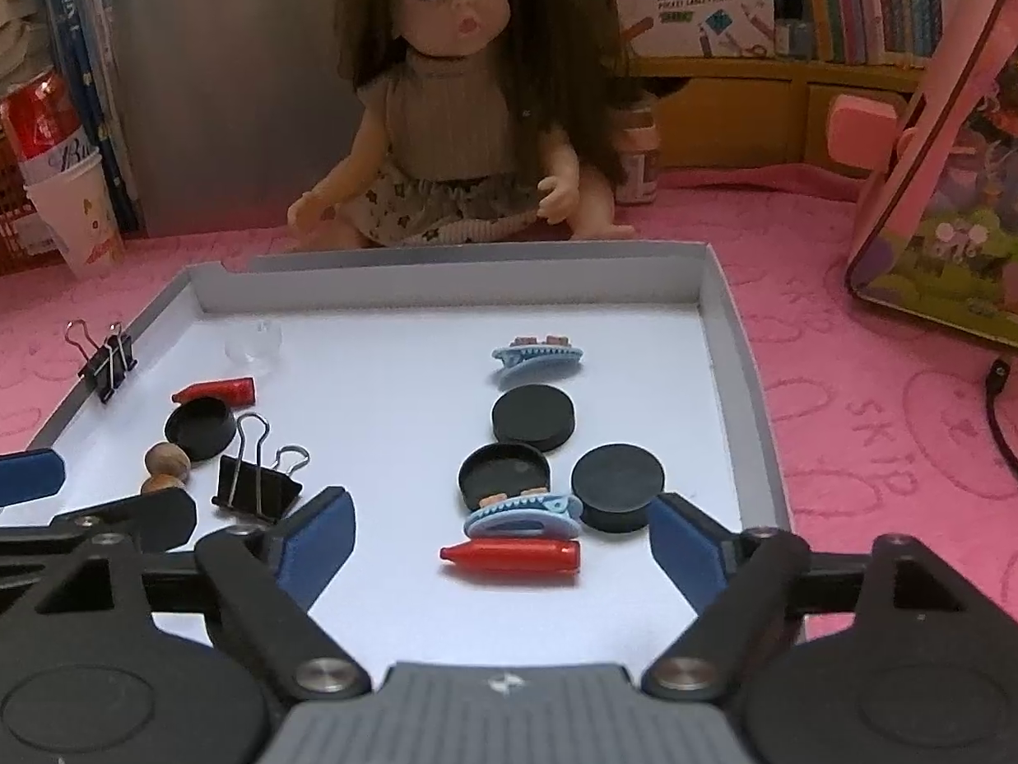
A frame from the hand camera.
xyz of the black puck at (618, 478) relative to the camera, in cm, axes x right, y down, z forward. [3.9, 4.4, 20.8]
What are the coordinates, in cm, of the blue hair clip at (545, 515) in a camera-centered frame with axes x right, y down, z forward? [1.2, 5.3, 19.4]
